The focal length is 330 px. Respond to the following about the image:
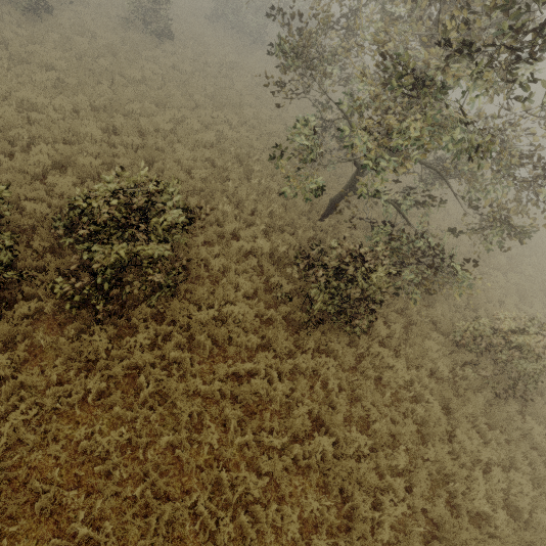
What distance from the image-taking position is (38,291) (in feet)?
22.5

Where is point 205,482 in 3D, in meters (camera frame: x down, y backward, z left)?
(3.76, -6.05, 1.23)

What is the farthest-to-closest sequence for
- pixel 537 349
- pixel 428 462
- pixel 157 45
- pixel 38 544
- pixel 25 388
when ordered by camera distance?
pixel 157 45, pixel 537 349, pixel 428 462, pixel 25 388, pixel 38 544

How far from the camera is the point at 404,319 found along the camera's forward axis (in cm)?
1092

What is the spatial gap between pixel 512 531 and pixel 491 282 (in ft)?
31.5

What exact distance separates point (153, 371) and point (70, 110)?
1015cm

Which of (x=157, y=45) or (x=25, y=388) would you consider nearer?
(x=25, y=388)

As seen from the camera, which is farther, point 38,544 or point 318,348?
point 318,348

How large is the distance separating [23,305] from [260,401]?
538cm

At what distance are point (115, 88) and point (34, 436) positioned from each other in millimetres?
13338

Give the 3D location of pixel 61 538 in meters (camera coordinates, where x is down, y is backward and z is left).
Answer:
(3.93, -4.97, 3.14)

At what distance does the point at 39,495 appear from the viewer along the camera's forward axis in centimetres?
515

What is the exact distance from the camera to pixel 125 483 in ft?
18.6

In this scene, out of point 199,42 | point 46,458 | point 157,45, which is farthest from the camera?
point 199,42

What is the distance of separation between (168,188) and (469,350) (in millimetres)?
10268

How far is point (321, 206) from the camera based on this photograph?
13.1 metres

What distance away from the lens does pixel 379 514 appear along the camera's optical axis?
677 cm

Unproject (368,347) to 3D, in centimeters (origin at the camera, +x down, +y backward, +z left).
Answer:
(212, -962, -275)

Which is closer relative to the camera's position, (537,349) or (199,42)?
(537,349)

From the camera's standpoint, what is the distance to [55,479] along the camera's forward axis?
5276 mm

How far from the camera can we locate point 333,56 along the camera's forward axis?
978 centimetres

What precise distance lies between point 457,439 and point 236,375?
19.0 ft

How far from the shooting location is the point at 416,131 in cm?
528
